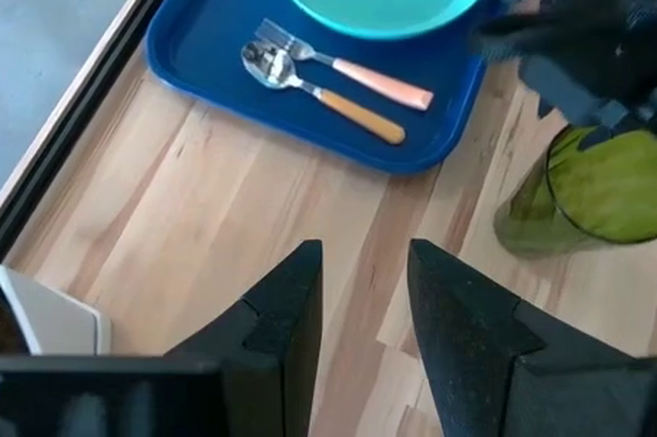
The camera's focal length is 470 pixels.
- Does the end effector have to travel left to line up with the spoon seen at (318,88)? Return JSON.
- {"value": true}
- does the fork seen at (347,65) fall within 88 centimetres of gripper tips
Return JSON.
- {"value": true}
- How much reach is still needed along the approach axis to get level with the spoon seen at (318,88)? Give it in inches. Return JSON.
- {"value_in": 15.9}
